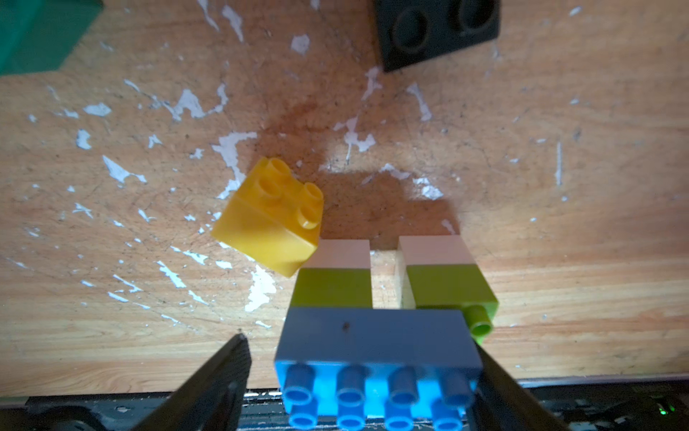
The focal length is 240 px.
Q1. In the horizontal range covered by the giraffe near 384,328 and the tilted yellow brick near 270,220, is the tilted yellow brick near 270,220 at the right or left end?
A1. left

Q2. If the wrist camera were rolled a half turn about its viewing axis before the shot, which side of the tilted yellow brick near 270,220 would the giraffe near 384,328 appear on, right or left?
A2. left

